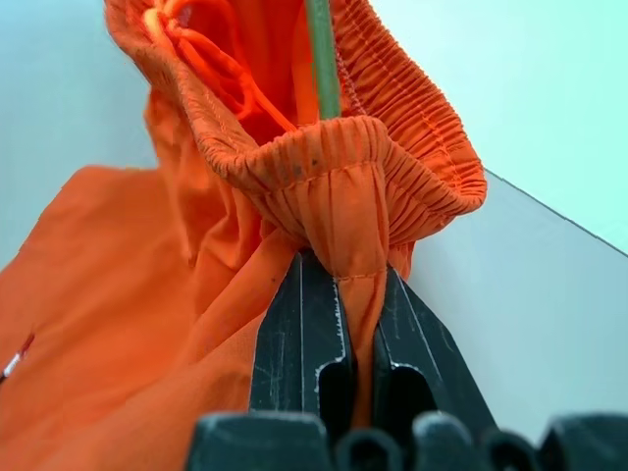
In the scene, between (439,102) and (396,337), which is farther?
(439,102)

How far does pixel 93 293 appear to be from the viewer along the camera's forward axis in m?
0.197

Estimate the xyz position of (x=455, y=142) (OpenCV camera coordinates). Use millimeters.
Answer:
(49, -31, 128)

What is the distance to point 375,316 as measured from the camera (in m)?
0.066

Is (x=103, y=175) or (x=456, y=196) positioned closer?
(x=456, y=196)

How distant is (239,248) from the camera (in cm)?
12.8

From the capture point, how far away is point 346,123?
63 mm

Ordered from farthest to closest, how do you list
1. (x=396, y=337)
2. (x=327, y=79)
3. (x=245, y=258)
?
1. (x=245, y=258)
2. (x=327, y=79)
3. (x=396, y=337)

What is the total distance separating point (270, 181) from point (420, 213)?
1.48 inches

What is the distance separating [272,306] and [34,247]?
7.97 inches

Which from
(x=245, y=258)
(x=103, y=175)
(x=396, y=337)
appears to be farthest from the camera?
(x=103, y=175)

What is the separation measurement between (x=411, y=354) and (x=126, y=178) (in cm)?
21.2

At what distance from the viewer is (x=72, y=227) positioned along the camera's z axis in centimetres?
21.5

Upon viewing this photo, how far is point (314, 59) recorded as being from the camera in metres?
0.088

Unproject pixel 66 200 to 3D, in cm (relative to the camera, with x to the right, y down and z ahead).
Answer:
(-14.0, -2.0, 22.1)

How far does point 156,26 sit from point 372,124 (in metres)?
0.094

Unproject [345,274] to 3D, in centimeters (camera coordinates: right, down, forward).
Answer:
(0.7, 0.7, 7.0)

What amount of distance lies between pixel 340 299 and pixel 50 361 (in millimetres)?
181

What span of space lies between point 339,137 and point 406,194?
0.083ft

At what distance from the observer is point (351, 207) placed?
66 mm

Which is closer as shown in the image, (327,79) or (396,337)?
(396,337)

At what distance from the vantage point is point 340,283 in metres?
0.070

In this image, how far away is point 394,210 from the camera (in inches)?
3.25
